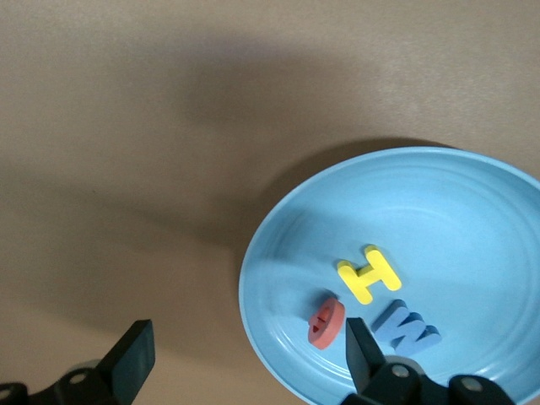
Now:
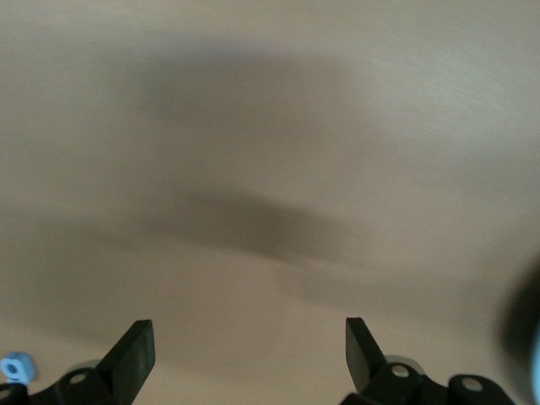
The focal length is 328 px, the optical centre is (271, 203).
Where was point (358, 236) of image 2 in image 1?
[93, 191]
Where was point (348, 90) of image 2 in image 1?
[48, 49]
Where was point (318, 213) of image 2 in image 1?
[55, 168]
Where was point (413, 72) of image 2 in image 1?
[97, 30]
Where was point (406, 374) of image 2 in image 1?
on the gripper
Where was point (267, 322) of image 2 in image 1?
[41, 276]
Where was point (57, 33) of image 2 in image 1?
out of view
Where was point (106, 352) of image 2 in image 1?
on the gripper
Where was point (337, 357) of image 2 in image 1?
[108, 311]
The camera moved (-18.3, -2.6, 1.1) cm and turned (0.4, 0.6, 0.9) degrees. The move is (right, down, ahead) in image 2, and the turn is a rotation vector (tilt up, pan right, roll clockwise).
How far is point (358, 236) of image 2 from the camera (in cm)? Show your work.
Same point in image 1: (93, 191)
Lens distortion: small
With the camera's turn undone = (93, 191) rotated by (-0.4, -0.6, -0.9) degrees = (88, 196)
Shift in x = 88 - 358 = -270 px
Pixels from centre = 88 - 271 = -183 px
Depth = (focal length × move right - pixels from centre × move ahead) / shift = (328 × (-18.3) - (-183) × 1.1) / (-270) = (-6002.4 - (-201.3)) / (-270) = -5801.1 / (-270) = 21.5 cm
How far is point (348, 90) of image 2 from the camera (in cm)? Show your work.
Same point in image 1: (48, 49)
Lens distortion: small
With the camera's turn undone = (48, 49) rotated by (-0.4, -0.6, -0.9) degrees = (41, 54)
Shift in x = 41 - 348 = -307 px
Pixels from centre = 41 - 271 = -230 px
Depth = (focal length × move right - pixels from centre × move ahead) / shift = (328 × (-18.3) - (-230) × 1.1) / (-307) = (-6002.4 - (-253)) / (-307) = -5749.4 / (-307) = 18.7 cm
